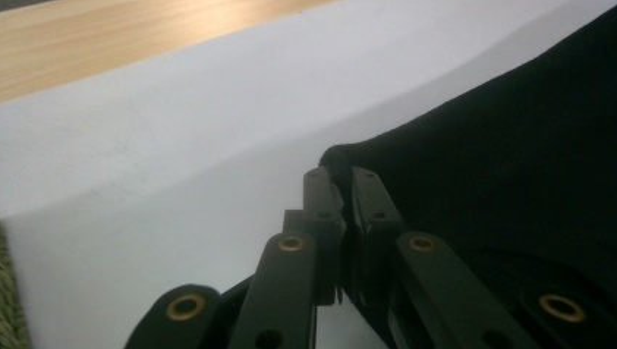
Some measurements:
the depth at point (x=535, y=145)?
193 millimeters
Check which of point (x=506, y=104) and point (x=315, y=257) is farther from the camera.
point (x=506, y=104)
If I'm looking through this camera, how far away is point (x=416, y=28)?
242 millimeters
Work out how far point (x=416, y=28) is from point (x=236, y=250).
209 millimeters
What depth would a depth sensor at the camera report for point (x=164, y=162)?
168 millimeters
